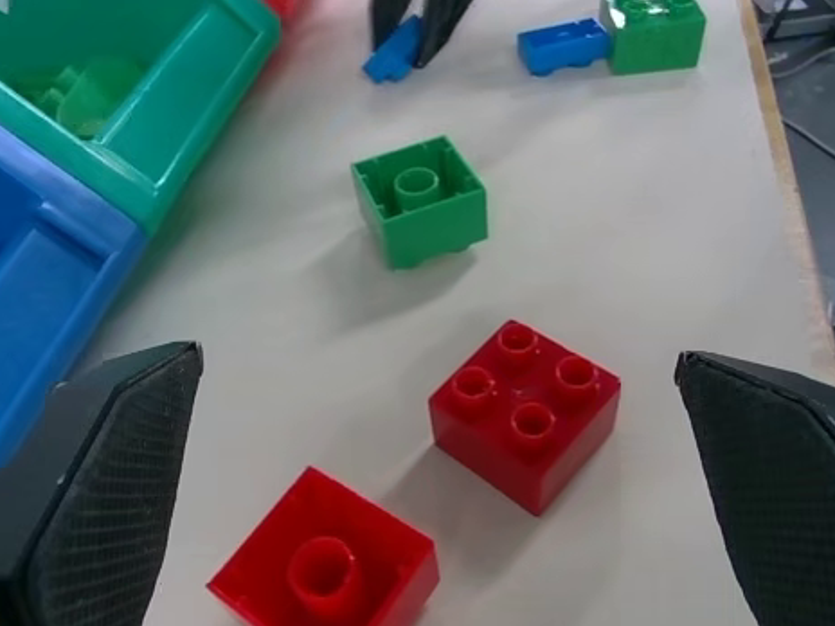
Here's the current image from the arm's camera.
Q: how wide the red block at x=528, y=409 is? Reply in plain English.
A: My estimate is 1.4 in.
Q: Report the longest visible dimension of the small blue brick at x=576, y=44. Reply in plain English.
A: It's 1.3 in long.
Q: how far away is the small blue brick at x=576, y=44 from the camera in this shot
Reply in plain English.
A: The small blue brick at x=576, y=44 sits about 10.6 in away.
Q: Camera-to-green block at x=420, y=193 range? Reply in plain English.
A: The green block at x=420, y=193 sits about 8.1 in away.
